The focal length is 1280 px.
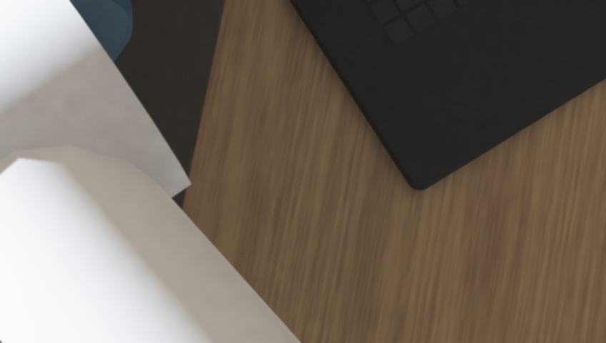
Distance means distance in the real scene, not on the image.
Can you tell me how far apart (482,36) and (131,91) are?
61.4 cm

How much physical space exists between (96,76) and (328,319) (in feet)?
1.89

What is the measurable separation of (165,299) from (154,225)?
2.6cm

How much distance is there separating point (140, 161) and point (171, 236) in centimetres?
3.3

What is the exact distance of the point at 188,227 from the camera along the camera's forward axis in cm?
34.4

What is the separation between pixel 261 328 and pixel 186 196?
606 millimetres

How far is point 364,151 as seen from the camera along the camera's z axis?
0.93 meters

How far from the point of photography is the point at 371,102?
0.92 m

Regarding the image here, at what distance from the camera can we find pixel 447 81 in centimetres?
92.4

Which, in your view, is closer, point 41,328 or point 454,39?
point 41,328

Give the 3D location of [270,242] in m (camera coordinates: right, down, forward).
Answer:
(-0.023, 0.051, 0.913)

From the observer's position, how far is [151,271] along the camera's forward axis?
0.32 metres

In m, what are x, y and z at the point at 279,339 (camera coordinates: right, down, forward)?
(-0.006, 0.042, 0.318)

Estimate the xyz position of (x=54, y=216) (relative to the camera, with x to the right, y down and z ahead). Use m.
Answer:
(-0.065, 0.012, 0.331)

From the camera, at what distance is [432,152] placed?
91.4 cm

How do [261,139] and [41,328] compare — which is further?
[261,139]

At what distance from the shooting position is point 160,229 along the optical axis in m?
0.33

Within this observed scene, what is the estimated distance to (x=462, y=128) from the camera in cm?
91.7

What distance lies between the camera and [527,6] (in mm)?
936

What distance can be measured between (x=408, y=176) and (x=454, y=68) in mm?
87
